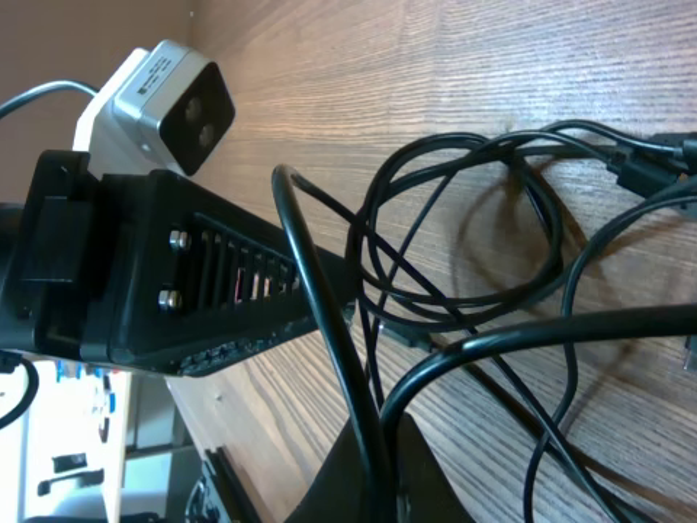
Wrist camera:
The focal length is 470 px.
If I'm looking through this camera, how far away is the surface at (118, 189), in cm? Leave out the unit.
16.6

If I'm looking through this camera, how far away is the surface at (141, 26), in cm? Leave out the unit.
75.6

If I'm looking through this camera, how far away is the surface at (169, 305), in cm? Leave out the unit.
15.1

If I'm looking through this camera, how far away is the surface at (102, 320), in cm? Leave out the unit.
14.8

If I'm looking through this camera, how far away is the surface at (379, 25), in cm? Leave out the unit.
31.5

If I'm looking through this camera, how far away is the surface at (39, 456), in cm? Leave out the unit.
214.0

